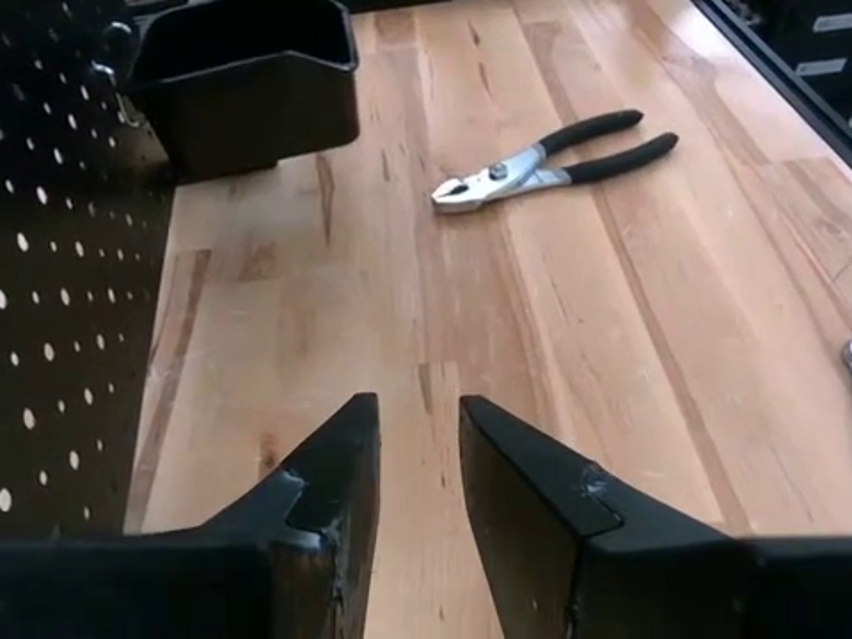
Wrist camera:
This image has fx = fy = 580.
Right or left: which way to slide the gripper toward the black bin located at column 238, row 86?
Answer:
left
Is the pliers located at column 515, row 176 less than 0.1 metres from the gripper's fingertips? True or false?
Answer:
false
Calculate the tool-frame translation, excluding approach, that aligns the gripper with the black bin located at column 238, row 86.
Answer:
left 7.0 centimetres, up 6.8 centimetres
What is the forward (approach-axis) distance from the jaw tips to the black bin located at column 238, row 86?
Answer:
around 17.7 centimetres
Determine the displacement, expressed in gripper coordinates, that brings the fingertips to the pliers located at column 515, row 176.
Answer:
right 6.9 centimetres, up 2.3 centimetres, forward 23.6 centimetres
